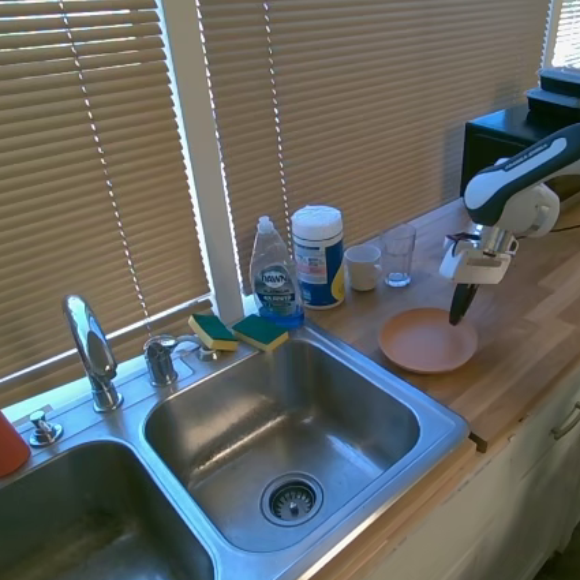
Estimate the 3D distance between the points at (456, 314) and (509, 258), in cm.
16.4
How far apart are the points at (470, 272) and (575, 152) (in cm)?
33.4
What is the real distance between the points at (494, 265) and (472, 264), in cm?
8.5
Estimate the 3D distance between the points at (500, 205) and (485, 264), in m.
0.213
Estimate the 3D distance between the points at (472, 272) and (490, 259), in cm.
6.1
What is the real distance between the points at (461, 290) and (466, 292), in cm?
1.0
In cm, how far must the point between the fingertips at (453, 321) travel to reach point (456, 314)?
2.3
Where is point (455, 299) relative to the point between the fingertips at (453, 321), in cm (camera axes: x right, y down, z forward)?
0.0, -4.6, -1.9
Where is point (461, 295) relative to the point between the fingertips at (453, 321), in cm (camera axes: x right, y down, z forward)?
1.1, -5.5, -3.3
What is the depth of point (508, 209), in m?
0.919
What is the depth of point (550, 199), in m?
0.955
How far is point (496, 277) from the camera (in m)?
1.147
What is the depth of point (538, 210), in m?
0.943
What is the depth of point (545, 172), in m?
0.837
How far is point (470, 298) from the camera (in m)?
1.121
